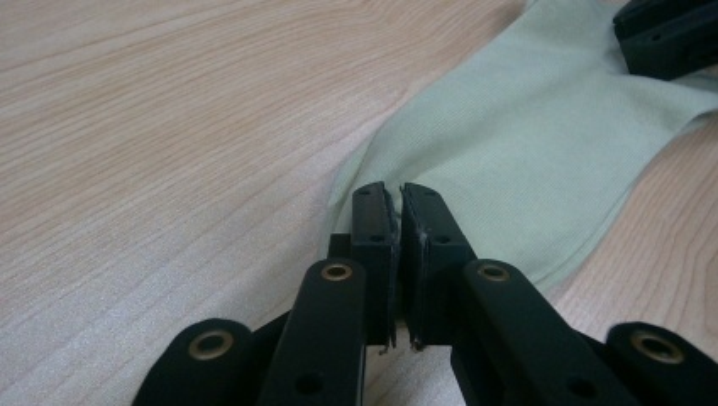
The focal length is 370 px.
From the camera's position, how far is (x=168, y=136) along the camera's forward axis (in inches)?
4.86

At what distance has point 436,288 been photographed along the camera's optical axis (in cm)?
7.7

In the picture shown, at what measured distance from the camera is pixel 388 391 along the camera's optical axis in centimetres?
9.7

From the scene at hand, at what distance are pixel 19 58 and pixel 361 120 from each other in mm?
124

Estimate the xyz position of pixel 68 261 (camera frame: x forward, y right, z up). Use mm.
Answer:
(102, -81, -16)

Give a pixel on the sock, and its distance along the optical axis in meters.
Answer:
(525, 153), 0.121 meters

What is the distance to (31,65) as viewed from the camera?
130 millimetres

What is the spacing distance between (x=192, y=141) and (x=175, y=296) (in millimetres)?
52

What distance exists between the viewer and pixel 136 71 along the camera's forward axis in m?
0.134

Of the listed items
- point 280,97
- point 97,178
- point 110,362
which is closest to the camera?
point 110,362

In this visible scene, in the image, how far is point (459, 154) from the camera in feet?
0.379

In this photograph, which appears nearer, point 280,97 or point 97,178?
point 97,178

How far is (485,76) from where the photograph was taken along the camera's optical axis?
0.437ft

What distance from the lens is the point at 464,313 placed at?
7.0 centimetres

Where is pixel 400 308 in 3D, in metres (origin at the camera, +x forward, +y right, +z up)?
(0.090, 0.010, -0.026)

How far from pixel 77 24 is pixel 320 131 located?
0.105 m

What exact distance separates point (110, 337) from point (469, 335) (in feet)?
0.294

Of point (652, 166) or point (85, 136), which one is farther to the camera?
point (652, 166)
